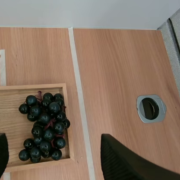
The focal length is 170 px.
Depth to the grapes near (44, 125), please. [inches] Round it. Format: JSON
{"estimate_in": 12}
Find the depth of the surface at (176, 26). [inches] Round it. Format: JSON
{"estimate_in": 18}
Roughly how far is the surface at (11, 109) from the grapes near (44, 125) in the actual scene in inches? Round it. Format: JSON
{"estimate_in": 3}
Give me the difference in range between the surface at (84, 53) and the surface at (11, 109), the first being farther. [inches] Round it. Format: JSON
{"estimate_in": 4}
